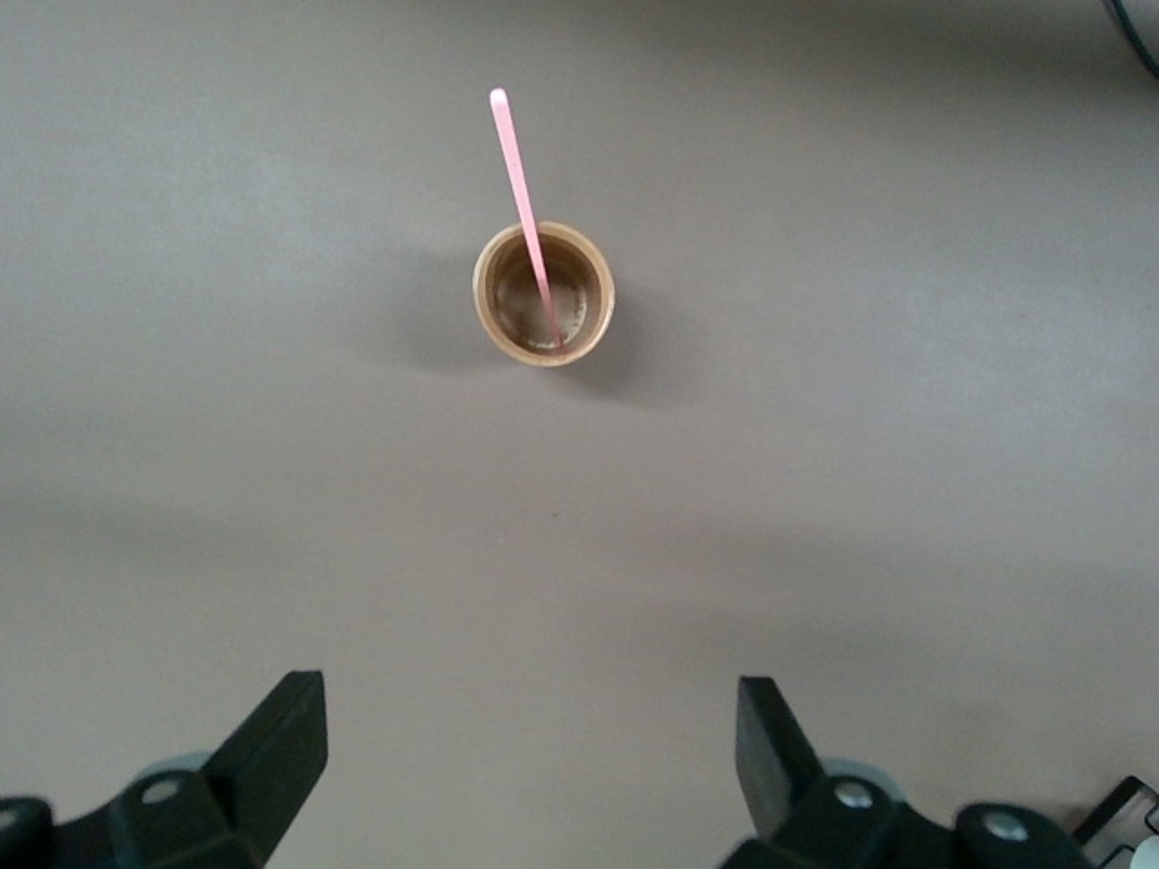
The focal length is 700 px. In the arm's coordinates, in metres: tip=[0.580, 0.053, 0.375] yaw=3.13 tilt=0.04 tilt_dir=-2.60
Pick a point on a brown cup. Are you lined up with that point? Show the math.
Brown cup: at (513, 294)
Spot straight below the gripper: (549, 468)
Offset right in the image: about -0.024 m
Offset up in the image: about 0.130 m
Image right, in the arm's axes = (cos(yaw), sin(yaw)) = (cos(3.13), sin(3.13)) = (-1.000, 0.012)
Image up, in the arm's axes = (-sin(yaw), cos(yaw)) = (-0.012, -1.000)
Move = offset right * image right + offset up * image up = -0.024 * (-1.000, 0.012) + 0.130 * (-0.012, -1.000) = (0.022, -0.130) m
Target = tip + move = (0.580, 0.053) + (0.022, -0.130) = (0.602, -0.077) m
Length of the move = sqrt(0.022^2 + (-0.130)^2) = 0.132 m
Lined up (within 0.02 m)? 0.132 >= 0.02, so no
